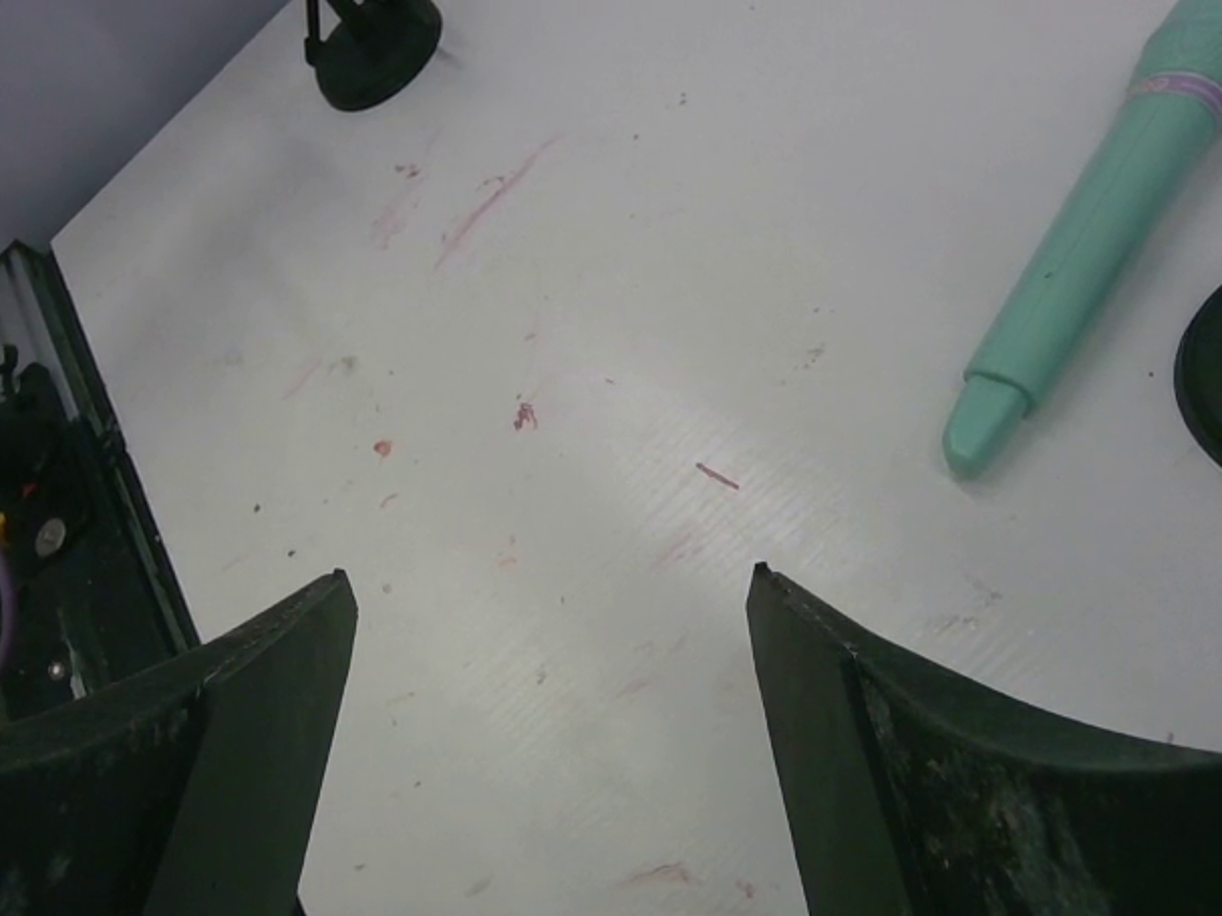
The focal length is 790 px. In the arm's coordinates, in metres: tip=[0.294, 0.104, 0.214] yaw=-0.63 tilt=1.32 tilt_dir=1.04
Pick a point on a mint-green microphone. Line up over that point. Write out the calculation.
Mint-green microphone: pixel (1162, 135)
Where the gripper would land: (763, 727)
Error right in the image ≈ 0.186 m
Error up in the image ≈ 0.204 m
Image right, in the arm's axes = (cos(yaw), sin(yaw)) = (cos(-0.63), sin(-0.63)) = (0.808, -0.589)
Image up, in the arm's axes = (-sin(yaw), cos(yaw)) = (0.589, 0.808)
Move = error right · image right + error up · image up = 0.186 · (0.808, -0.589) + 0.204 · (0.589, 0.808) = (0.270, 0.055) m
Target = tip + move = (0.294, 0.104) + (0.270, 0.055) = (0.564, 0.159) m
Length of the move = √(0.270² + 0.055²) = 0.276 m
Lined up already (within 0.02 m)? 0.276 ≥ 0.02, so no
